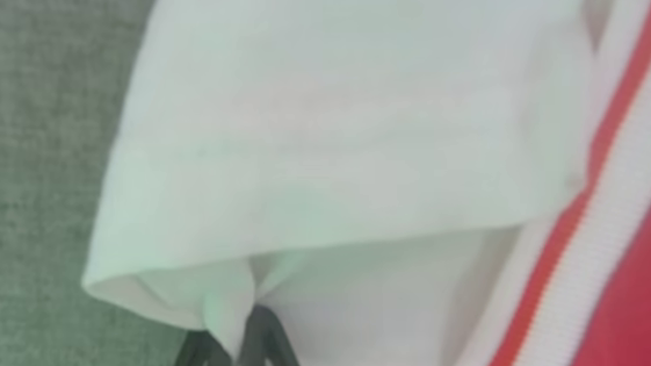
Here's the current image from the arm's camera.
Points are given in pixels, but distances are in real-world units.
As the crow flies, pixel <421, 156> to pixel <613, 158> is 3 centimetres.
By my estimate, pixel <487, 199> is 9 centimetres from the camera.
The 3D distance between pixel <277, 162> and pixel <561, 230> comes to 5 centimetres.
Relative to the camera, pixel <277, 162> sits at a depth of 8 centimetres.
From where the picture was taken, pixel <438, 149> is about 8 centimetres away.
Pixel <412, 36> appears at a camera distance of 8 centimetres.
